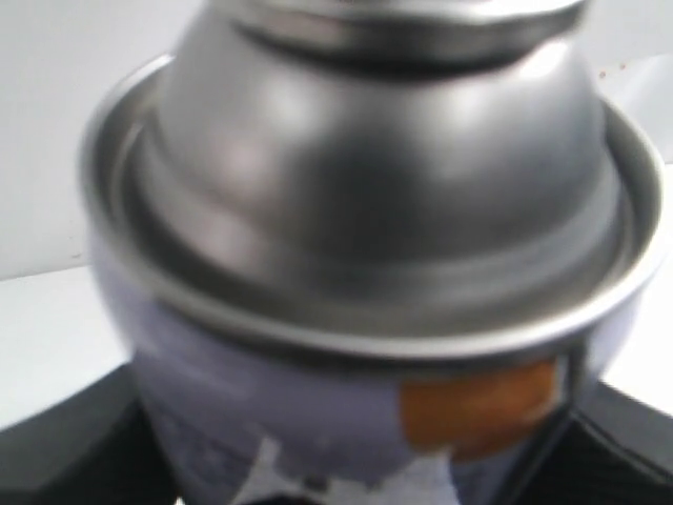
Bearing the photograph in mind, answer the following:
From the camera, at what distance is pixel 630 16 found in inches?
16.32

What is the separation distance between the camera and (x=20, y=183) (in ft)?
1.12

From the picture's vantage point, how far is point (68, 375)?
0.33 metres

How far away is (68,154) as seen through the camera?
34.0 centimetres

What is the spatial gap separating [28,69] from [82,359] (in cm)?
17.8

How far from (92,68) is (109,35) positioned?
0.93 inches

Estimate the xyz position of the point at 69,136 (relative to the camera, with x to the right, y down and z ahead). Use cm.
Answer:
(-16.9, -5.9, 33.3)

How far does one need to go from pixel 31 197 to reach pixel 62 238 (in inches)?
1.57

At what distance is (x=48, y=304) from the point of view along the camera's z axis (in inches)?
14.59

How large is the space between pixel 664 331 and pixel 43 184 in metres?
0.45

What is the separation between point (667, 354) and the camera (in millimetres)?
366

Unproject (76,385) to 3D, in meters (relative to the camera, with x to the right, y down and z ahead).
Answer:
(-0.158, 0.095, 0.319)

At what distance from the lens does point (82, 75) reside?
1.019ft

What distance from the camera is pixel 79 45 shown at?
0.30 meters

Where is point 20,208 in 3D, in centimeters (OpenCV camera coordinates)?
(-21.3, -1.4, 35.4)

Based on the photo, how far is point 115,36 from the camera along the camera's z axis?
0.30 metres
